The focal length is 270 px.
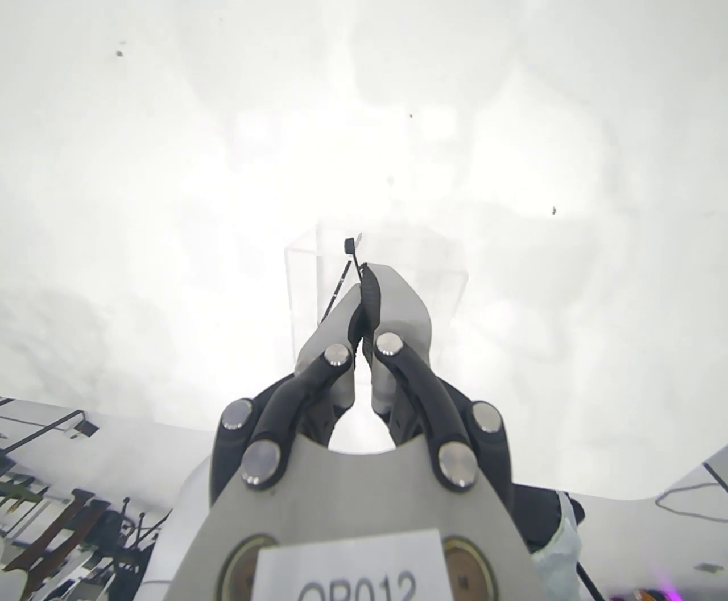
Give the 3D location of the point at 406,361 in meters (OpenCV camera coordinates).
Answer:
(0.012, 0.023, 0.080)

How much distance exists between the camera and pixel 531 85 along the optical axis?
116mm

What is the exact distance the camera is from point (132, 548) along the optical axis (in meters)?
2.644

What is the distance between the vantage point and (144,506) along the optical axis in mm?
2875

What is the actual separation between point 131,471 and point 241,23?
370.2 cm

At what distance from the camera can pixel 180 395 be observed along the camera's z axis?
0.930 ft

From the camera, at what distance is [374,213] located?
154 mm

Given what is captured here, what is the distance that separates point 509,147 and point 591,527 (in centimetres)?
295.6

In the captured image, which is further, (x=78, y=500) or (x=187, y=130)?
(x=78, y=500)

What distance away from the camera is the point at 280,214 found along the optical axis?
162 mm

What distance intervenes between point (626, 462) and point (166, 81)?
45.1cm

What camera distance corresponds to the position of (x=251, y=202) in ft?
0.527

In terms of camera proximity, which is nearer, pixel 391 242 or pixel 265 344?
pixel 391 242

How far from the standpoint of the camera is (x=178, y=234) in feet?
0.587

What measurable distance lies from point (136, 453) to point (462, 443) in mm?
3247

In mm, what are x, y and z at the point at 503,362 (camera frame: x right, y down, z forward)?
(104, 59, 199)

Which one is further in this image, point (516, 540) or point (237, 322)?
point (237, 322)
